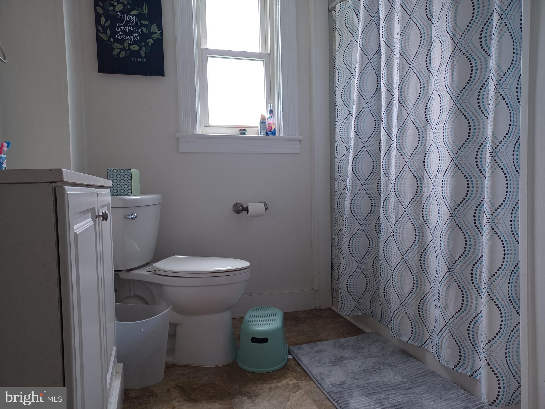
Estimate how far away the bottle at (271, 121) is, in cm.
256.2
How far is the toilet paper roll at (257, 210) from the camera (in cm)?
242.1
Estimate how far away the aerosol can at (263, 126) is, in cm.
254.9
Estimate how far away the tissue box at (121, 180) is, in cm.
190.7
